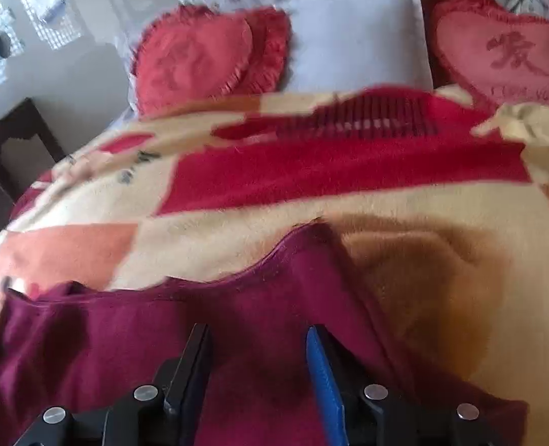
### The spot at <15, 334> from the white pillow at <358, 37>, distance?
roughly 25.5 in

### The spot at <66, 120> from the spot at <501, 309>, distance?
roughly 72.7 in

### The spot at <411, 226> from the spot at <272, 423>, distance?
roughly 5.0 in

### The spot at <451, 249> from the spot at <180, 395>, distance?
roughly 5.8 in

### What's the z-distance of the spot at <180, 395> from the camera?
roughly 2.7 in

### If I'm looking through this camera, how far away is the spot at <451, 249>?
roughly 5.9 in

